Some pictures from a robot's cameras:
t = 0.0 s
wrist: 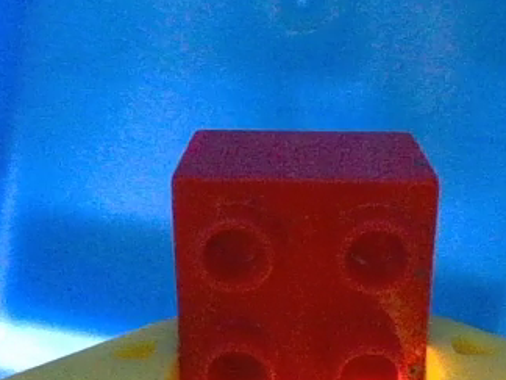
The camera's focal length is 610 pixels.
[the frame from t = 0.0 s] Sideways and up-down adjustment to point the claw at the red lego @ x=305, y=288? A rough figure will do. About 0 millimetres to the right and 20 millimetres up.
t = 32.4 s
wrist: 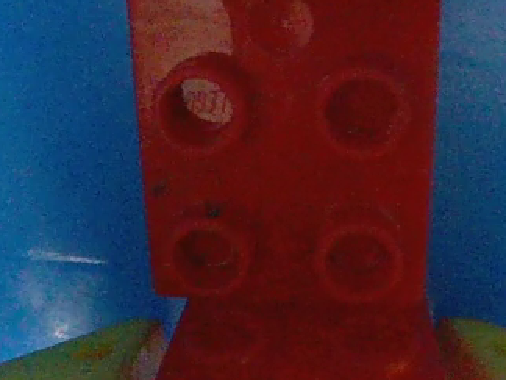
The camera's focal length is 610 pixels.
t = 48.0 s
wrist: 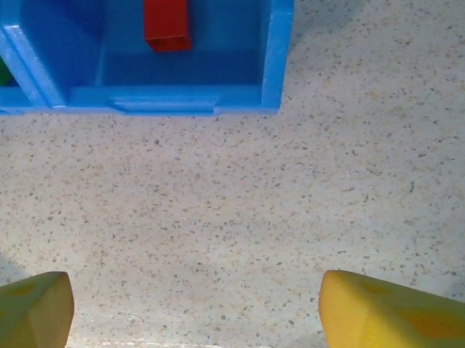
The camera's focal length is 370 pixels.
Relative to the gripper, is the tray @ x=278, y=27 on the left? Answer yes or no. No
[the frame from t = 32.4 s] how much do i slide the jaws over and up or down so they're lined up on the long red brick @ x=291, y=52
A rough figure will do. Go 1 millimetre to the left and 50 millimetres up.
